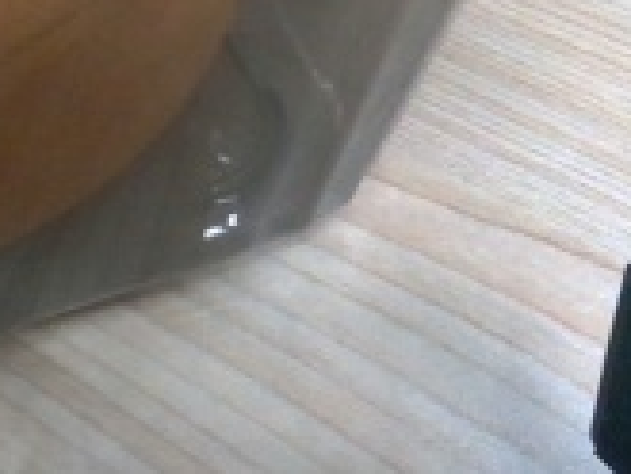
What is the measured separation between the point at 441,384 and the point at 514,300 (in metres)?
0.02

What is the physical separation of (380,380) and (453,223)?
0.03 meters

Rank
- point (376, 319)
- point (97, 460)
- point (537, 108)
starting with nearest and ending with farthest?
point (97, 460)
point (376, 319)
point (537, 108)

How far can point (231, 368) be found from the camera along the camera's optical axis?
0.433 feet

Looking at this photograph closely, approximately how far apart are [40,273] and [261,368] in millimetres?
39

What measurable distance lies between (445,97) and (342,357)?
6.1cm

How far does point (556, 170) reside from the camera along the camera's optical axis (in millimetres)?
164

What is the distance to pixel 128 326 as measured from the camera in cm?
13.3

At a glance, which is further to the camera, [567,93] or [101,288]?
[567,93]

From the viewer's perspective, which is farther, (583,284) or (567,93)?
(567,93)

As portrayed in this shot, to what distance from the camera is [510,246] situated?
0.15m

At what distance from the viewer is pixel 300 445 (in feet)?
0.42

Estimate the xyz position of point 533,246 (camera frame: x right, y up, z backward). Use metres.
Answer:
(0.037, -0.002, -0.154)

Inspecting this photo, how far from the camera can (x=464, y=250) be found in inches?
5.95

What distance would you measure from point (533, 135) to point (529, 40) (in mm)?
25

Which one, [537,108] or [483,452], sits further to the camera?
[537,108]

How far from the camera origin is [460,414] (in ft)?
0.44

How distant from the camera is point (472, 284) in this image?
14.8 cm

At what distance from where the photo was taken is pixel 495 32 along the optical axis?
18.1 cm

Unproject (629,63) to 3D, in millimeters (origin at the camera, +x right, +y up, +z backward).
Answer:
(62, 35, -182)

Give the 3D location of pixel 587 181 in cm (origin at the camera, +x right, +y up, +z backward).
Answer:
(4.9, 1.0, -16.3)

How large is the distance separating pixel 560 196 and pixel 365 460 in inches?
2.52

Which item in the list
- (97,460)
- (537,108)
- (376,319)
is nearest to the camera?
(97,460)
